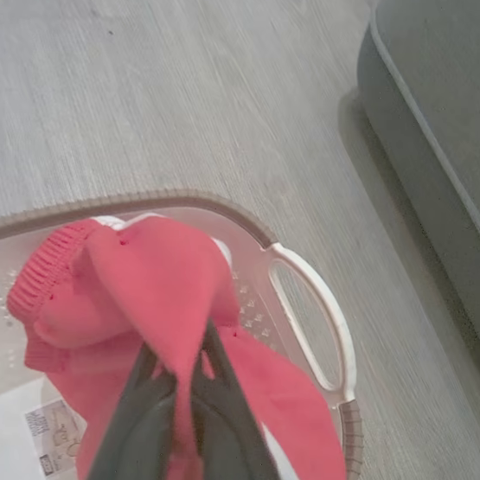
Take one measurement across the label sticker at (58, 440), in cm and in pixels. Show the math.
Actual size ~ 5.6 cm
Opposite edges: (46, 404), (68, 470)
Apparent size = sqrt((68 - 46)**2 + (470 - 404)**2) = 70 px
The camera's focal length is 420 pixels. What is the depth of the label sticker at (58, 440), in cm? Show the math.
Distance = focal length * actual size / apparent size = 420 * 5.6 / 70 = 33.6 cm
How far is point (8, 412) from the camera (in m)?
0.34
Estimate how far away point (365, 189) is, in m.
0.57
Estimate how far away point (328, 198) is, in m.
0.54
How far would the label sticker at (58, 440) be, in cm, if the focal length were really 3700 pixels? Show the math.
Distance = focal length * actual size / apparent size = 3700 * 5.6 / 70 = 296.0 cm
